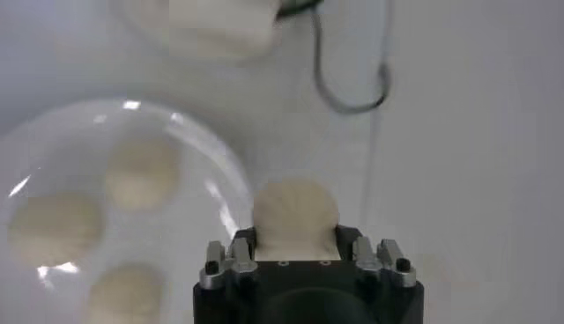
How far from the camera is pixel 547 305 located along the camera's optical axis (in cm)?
53.7

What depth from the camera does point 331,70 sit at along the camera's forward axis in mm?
466

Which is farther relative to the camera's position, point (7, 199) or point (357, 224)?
point (357, 224)

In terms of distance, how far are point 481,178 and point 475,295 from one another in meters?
0.203

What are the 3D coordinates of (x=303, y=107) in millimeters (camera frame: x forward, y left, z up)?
(445, -29, 91)

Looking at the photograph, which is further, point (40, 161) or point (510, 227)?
point (510, 227)

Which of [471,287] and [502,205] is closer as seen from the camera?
[471,287]

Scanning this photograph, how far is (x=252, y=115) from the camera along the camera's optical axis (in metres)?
0.412

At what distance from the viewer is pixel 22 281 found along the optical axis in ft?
0.991

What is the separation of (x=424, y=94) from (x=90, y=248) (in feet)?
1.771

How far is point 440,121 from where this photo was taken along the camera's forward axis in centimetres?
49.9

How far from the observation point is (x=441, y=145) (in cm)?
49.3

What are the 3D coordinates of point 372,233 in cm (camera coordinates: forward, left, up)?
(48.2, -14.6, -11.0)

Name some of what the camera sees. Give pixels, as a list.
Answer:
- bun (295, 214)

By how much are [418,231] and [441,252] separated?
51mm

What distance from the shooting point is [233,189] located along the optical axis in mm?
385

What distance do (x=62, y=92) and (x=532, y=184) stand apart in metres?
0.816

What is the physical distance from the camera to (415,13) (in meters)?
0.515
